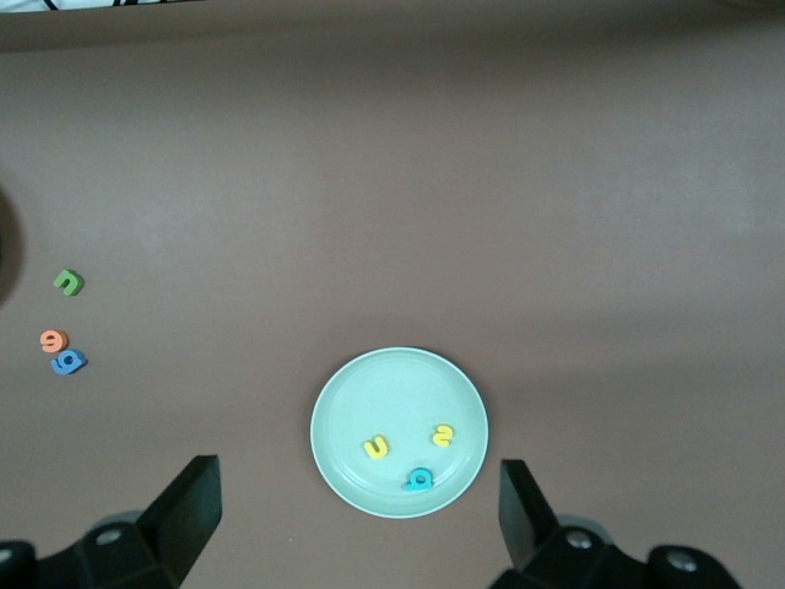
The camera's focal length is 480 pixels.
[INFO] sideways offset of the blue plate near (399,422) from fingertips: 0.018 m to the right
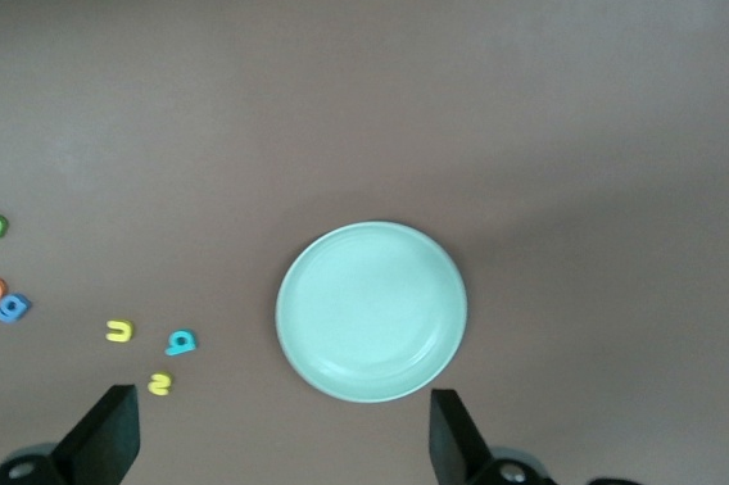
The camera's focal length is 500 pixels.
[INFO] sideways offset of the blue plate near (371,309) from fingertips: 0.068 m to the right
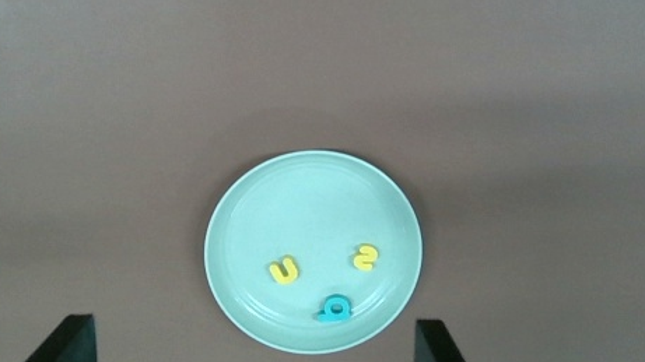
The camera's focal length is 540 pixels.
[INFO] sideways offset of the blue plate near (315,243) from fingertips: 0.032 m to the right
